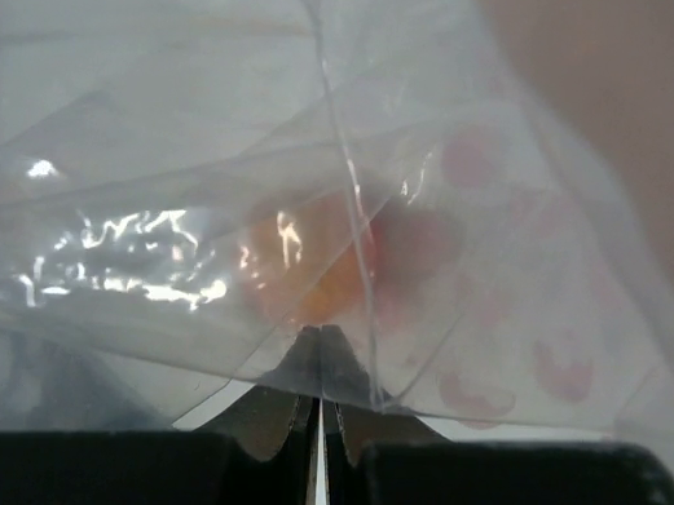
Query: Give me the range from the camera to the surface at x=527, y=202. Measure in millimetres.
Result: 207 millimetres
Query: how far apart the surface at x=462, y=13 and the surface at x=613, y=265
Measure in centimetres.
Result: 12 centimetres
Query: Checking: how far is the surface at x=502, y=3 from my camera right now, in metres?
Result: 0.20 metres
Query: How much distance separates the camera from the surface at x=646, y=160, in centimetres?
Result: 18 centimetres
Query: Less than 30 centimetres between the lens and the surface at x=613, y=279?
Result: Yes
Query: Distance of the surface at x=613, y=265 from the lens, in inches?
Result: 7 inches
